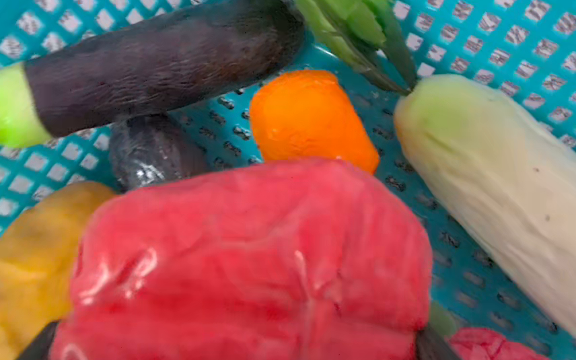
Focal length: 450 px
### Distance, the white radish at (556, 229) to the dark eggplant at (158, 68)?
around 157 mm

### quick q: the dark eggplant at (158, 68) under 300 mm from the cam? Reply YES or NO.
YES

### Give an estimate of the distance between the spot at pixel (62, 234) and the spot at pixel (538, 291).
around 181 mm

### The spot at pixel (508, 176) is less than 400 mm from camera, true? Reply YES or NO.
YES

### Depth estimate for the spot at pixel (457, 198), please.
around 194 mm

